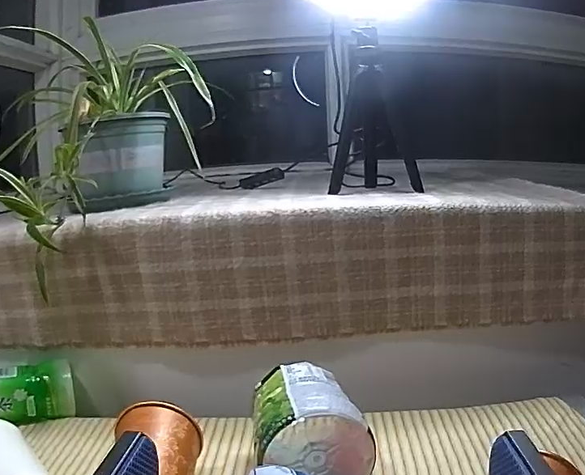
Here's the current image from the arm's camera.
> Estimate how far from the lens the spot at (28, 79) is.
a) 108.3 cm
b) 24.0 cm
c) 11.3 cm
d) 51.0 cm
a
> how far away is the spot at (154, 91) from the camera in this shot
a) 59.4 cm
b) 8.7 cm
c) 16.5 cm
d) 31.3 cm
a
> How much is the distance from the spot at (346, 260) to the spot at (154, 91)?
a) 127.4 cm
b) 33.1 cm
c) 64.9 cm
b
> What is the depth value of the spot at (88, 152)?
a) 57.5 cm
b) 38.2 cm
a
> Please report the distance between the lens and the spot at (346, 260).
a) 75.0 cm
b) 46.8 cm
b
